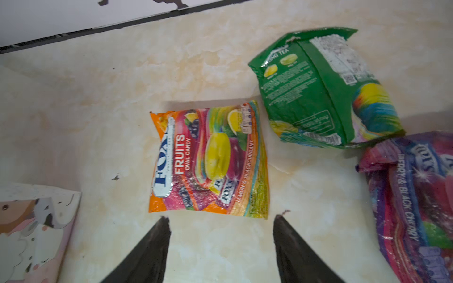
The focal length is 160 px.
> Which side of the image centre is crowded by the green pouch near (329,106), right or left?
right
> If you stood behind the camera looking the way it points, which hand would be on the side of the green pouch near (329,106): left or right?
right
